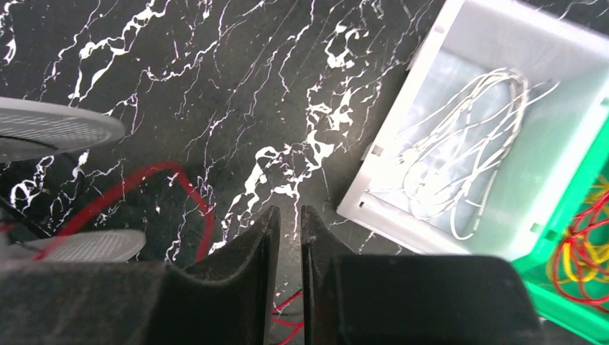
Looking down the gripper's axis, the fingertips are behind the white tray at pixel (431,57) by 0.106 m.
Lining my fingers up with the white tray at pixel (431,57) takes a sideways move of 0.092 m right.
